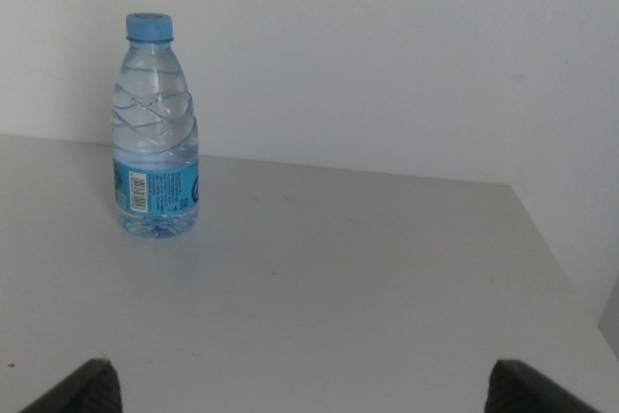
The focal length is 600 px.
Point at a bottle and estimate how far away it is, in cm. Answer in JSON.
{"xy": [156, 126], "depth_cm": 45.2}
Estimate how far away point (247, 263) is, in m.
0.474
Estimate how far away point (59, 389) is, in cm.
10.0
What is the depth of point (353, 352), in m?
0.384
